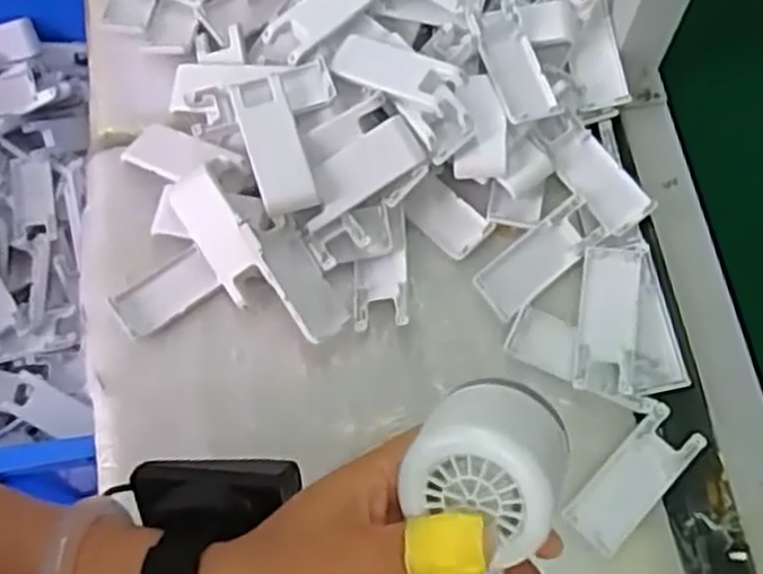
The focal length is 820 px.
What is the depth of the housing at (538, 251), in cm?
58.1
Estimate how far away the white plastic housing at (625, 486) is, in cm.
52.7
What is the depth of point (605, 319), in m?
0.56
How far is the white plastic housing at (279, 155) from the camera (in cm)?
57.6
